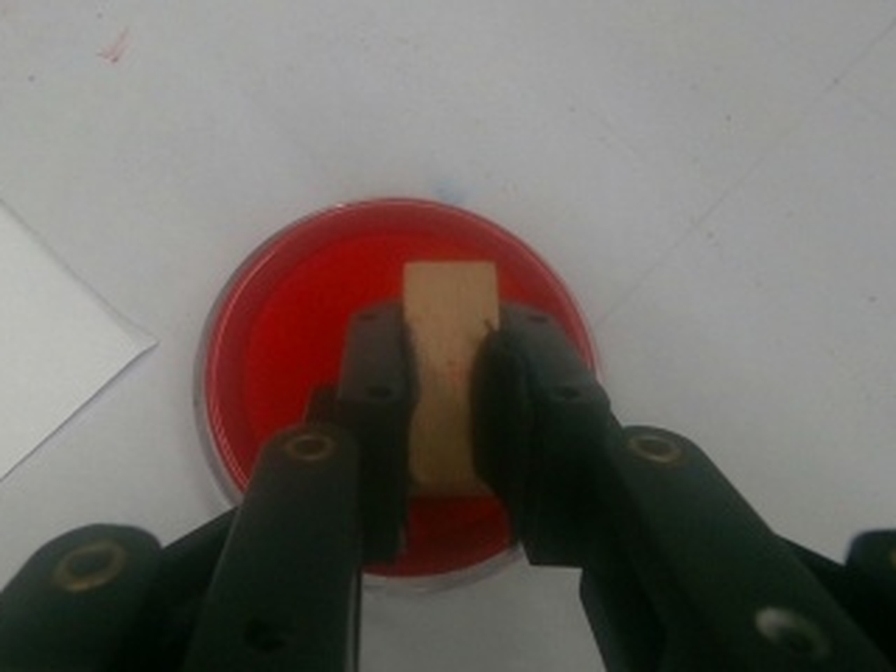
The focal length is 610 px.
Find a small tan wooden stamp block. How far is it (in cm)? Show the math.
Pixel: (449, 287)
Edge pixels: (450, 264), (450, 494)
Span in the image = 494 - 264 = 230 px
Actual span: about 3.5 cm
Depth = focal length * actual span / span in the image = 610 * 3.5 / 230 = 9.3 cm
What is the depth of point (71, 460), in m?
0.121
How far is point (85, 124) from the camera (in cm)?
15.0
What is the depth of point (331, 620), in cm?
4.9
